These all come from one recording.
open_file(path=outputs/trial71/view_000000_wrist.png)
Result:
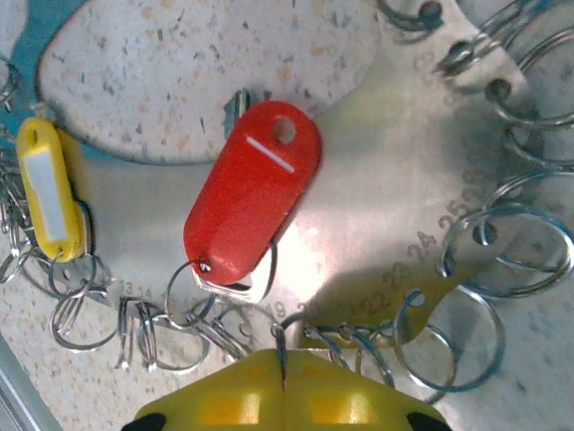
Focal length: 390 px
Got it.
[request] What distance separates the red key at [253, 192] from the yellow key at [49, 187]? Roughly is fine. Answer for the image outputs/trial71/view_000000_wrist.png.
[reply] Best guess: 3 in.
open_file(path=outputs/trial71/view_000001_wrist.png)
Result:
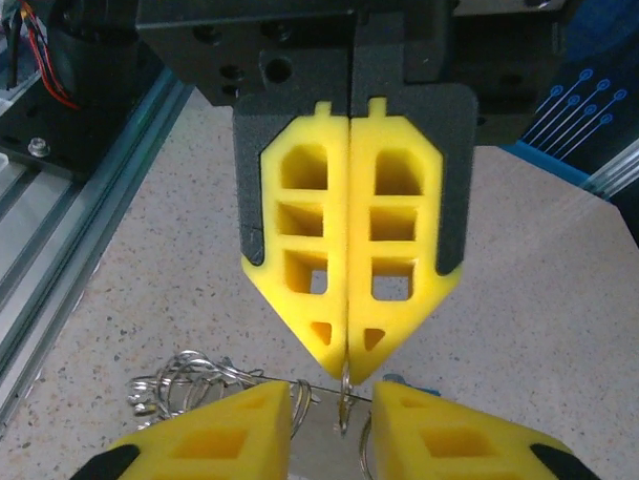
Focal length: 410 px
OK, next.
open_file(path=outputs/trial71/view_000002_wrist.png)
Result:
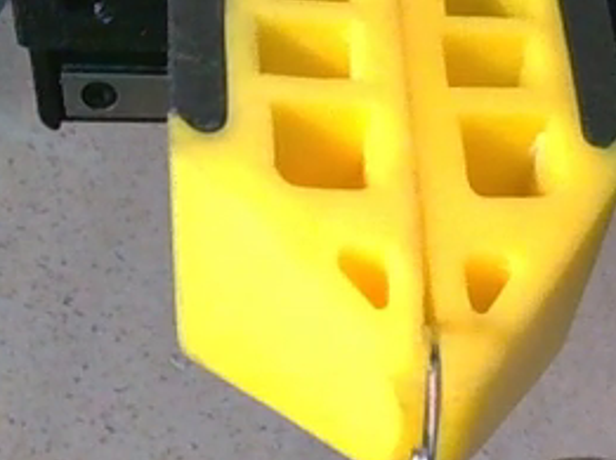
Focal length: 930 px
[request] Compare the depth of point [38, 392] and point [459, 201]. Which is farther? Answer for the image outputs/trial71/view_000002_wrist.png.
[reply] My answer is point [38, 392].
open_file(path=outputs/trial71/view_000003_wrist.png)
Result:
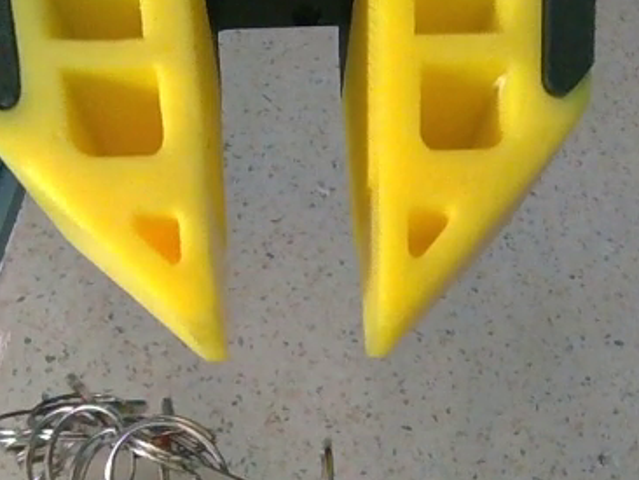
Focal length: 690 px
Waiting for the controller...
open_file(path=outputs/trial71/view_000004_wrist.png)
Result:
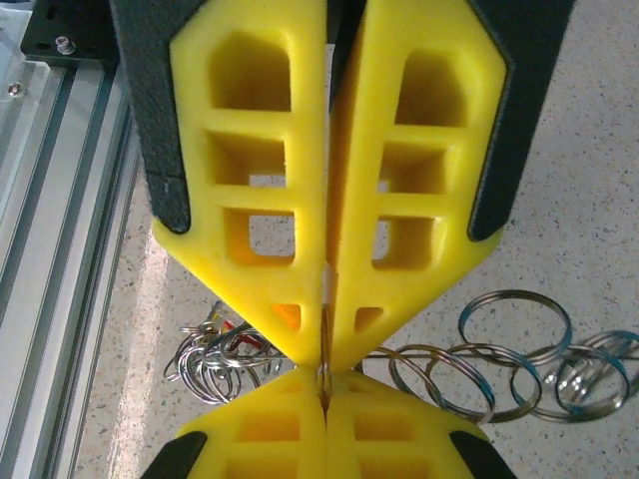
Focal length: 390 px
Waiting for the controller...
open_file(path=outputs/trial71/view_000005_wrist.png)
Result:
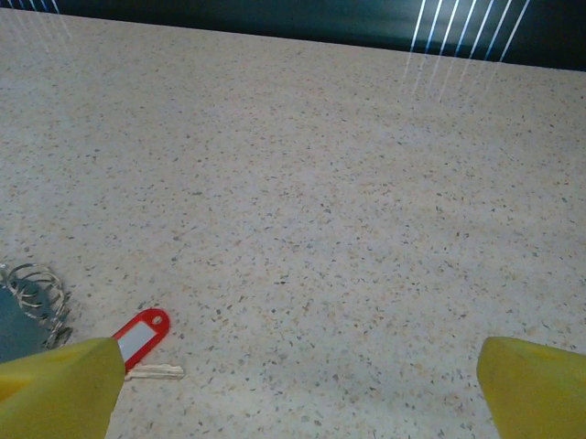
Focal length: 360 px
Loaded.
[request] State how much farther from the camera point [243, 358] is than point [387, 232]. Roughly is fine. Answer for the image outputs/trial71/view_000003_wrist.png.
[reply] Roughly 8 in farther from the camera.
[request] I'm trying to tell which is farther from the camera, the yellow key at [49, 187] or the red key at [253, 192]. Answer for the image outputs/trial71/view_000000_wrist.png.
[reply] I'd go with the yellow key.
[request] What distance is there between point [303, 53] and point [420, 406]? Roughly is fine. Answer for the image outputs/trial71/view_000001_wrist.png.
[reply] Approximately 3 in.
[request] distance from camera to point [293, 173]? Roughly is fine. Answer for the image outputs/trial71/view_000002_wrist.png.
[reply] Estimated at 4 in.
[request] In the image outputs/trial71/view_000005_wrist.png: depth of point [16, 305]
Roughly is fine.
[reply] Estimated at 8 in.
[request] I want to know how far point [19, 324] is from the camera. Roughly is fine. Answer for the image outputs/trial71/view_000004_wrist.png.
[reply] I'd estimate 9 in.
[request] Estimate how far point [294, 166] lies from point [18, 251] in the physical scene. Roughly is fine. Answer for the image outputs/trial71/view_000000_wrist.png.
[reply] My estimate is 5 in.
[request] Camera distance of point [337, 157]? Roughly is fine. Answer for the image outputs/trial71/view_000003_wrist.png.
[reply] Maybe 15 in.
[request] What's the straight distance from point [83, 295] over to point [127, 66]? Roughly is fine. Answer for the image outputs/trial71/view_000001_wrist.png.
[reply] Around 7 in, point to point.
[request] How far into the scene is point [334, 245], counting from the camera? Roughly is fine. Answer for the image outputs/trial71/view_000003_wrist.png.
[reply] Its depth is about 13 in.
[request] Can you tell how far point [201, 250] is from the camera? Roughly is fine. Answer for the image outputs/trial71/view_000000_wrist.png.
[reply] That's 4 in.
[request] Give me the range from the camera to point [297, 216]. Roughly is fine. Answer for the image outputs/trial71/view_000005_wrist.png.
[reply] Roughly 10 in from the viewpoint.
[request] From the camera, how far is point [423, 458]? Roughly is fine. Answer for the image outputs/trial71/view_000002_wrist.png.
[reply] Estimated at 3 in.
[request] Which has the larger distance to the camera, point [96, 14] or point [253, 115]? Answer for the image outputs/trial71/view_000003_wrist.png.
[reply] Probably point [253, 115].
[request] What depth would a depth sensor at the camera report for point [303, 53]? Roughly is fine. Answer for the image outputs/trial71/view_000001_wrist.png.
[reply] Somewhere near 4 in.
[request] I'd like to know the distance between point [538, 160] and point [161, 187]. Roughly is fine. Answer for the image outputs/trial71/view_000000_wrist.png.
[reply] Roughly 4 in in a straight line.
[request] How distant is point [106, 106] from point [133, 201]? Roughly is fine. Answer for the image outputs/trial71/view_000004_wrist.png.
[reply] Approximately 3 in.
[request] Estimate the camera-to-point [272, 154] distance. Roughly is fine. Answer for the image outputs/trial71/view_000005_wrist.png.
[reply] That's 12 in.
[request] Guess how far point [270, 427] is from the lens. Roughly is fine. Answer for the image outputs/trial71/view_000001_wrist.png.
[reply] It's about 3 in away.
